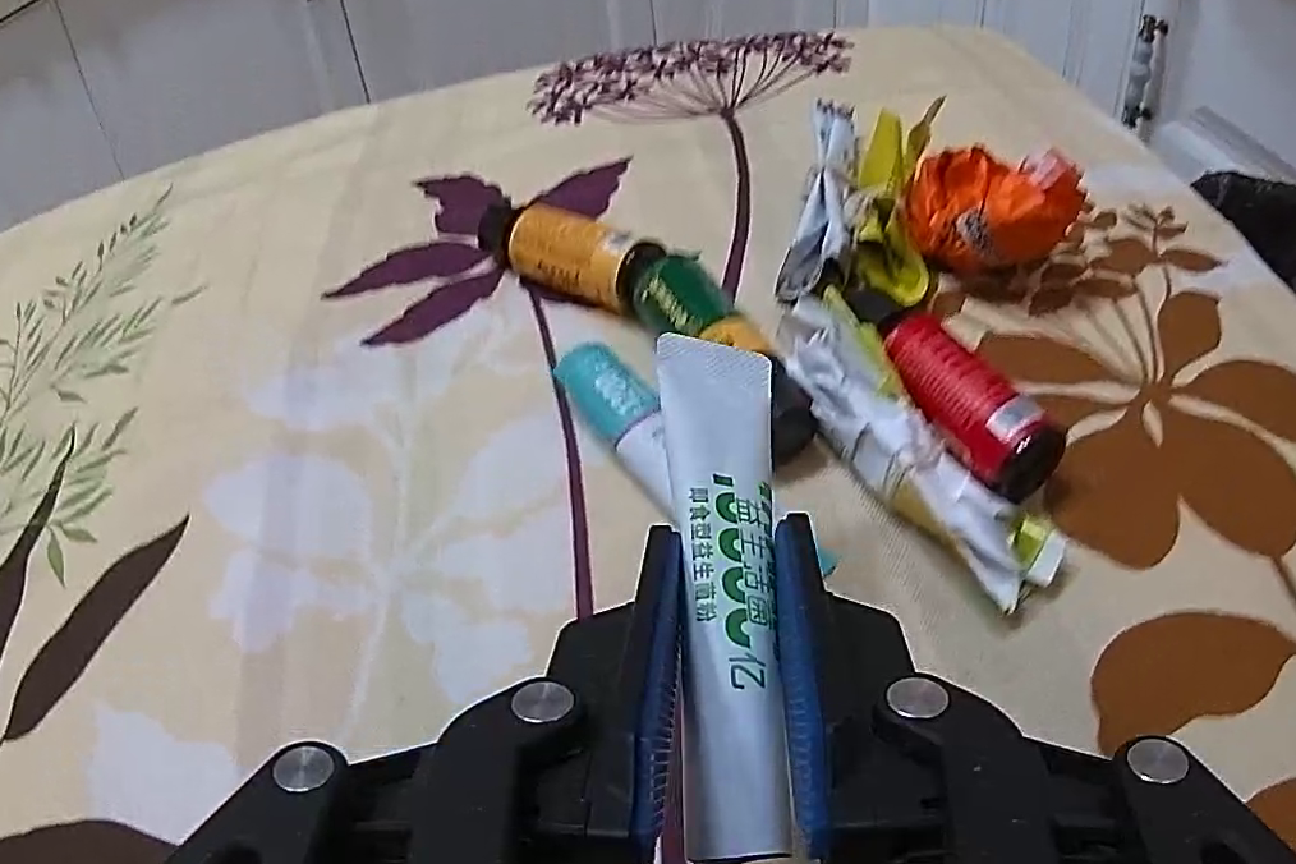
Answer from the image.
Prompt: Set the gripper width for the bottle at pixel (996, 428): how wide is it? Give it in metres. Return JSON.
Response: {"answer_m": 0.020}

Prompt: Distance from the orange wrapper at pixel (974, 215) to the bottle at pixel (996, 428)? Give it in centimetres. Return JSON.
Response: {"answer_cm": 8.0}

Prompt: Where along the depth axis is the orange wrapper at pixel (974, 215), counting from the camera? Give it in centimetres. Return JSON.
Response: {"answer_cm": 22.5}

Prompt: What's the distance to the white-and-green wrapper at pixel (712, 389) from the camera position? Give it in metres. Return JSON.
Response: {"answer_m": 0.143}

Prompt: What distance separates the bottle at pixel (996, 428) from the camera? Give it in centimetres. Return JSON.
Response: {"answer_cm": 17.3}

